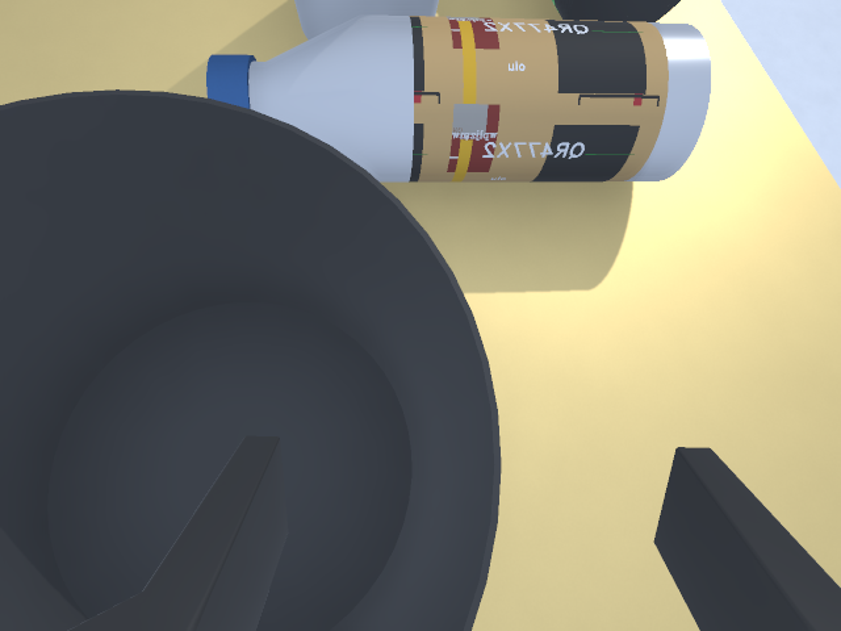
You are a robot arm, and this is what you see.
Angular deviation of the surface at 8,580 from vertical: 5°
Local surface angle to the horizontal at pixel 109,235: 86°
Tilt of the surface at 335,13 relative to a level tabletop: 86°
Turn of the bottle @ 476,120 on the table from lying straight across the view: 3°
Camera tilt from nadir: 19°
